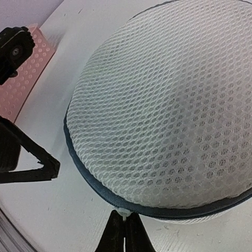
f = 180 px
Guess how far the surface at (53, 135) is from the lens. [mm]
I'd say 288 millimetres.
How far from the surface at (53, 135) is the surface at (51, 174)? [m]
That's roughly 0.156 metres.
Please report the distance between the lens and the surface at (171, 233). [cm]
The surface at (171, 233) sits about 17.8 centimetres away.
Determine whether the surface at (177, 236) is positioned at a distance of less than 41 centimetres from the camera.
yes
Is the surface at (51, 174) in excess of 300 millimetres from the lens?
no
